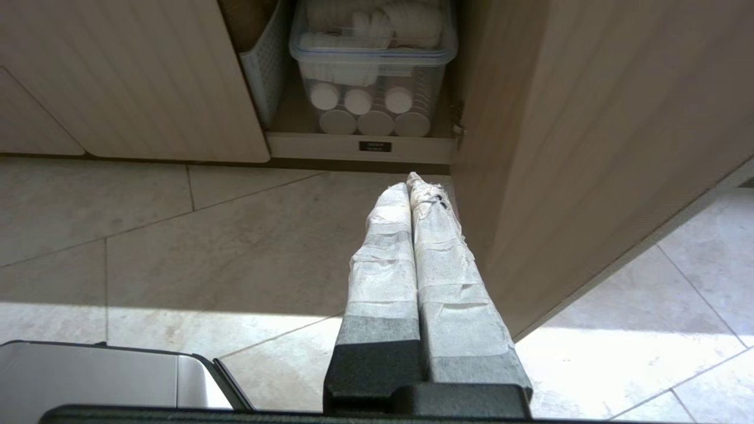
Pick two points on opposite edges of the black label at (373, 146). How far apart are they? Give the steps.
Actual size ≈ 6.9 cm
Edges: (359, 146), (391, 147)
Size in the image = √((391 − 359)² + (147 − 146)²) = 32 px
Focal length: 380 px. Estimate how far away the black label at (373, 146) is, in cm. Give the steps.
Depth = focal length × actual size / size in the image = 380 × 6.9 / 32 = 81.9 cm
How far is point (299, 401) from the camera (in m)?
0.643
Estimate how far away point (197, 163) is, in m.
0.908
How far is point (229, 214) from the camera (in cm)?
84.2
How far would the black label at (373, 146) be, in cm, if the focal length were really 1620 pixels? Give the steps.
Depth = focal length × actual size / size in the image = 1620 × 6.9 / 32 = 349.3 cm
